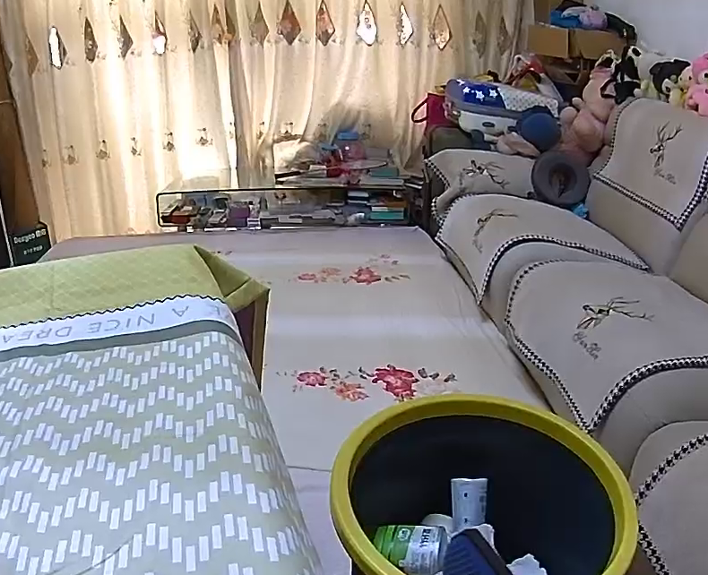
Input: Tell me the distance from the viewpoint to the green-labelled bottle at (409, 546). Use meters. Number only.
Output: 0.40
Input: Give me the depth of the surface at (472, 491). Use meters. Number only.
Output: 0.45
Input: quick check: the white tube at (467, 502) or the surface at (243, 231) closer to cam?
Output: white tube at (467, 502)
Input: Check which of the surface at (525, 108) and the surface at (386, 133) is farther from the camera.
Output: surface at (386, 133)
